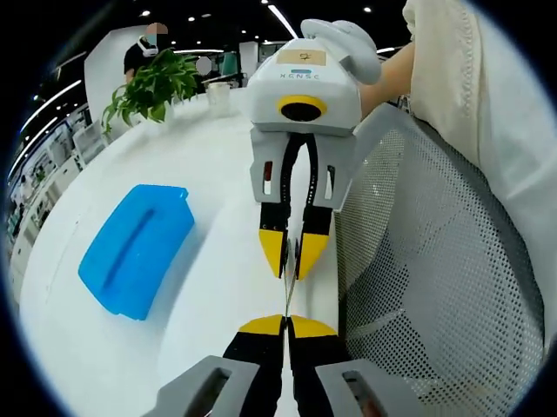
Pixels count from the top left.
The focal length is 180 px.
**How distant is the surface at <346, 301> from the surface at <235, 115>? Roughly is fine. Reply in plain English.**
approx 70 centimeters

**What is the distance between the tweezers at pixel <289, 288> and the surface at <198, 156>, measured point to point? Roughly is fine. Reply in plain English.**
Estimated: 35 centimeters.

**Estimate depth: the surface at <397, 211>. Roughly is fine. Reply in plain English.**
20 centimeters from the camera.

